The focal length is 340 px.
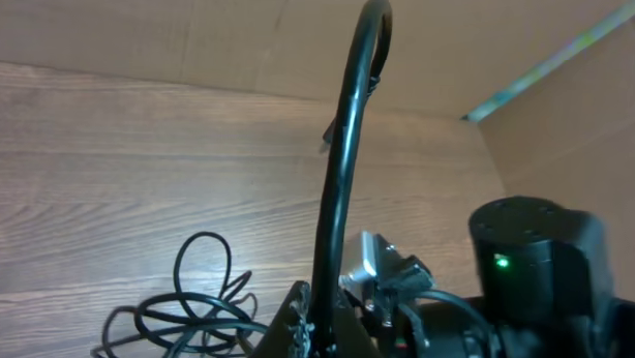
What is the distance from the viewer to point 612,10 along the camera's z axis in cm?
74.2

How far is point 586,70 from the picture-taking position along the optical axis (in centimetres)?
80.9

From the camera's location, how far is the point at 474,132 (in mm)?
1049

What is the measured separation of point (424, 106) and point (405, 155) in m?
0.18

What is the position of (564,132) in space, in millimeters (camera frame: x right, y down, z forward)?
(638, -119, 852)

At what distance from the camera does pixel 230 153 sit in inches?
26.16

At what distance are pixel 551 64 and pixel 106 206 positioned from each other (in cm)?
107.7

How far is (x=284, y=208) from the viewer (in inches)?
26.09

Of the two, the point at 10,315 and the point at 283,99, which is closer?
the point at 10,315

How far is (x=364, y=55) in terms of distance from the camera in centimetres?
8.2

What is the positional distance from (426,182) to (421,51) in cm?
32.2

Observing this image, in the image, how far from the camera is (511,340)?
0.714 feet

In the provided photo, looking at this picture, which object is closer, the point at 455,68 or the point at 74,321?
the point at 74,321

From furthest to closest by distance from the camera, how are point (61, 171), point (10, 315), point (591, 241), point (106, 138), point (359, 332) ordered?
point (106, 138)
point (61, 171)
point (10, 315)
point (591, 241)
point (359, 332)

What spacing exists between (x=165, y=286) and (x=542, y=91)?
3.340 feet

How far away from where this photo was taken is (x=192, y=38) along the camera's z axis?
1.963ft

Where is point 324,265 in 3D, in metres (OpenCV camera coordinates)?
(0.002, 0.020, 0.079)

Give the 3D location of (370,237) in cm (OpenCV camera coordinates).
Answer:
(3.8, 4.2, 23.9)

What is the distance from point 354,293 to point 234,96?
60.5cm

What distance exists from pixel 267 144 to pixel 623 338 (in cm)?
61.3

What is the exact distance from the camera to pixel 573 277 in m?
0.18

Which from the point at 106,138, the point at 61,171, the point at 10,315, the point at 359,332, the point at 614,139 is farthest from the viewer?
the point at 614,139

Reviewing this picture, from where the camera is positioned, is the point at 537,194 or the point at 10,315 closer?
the point at 10,315
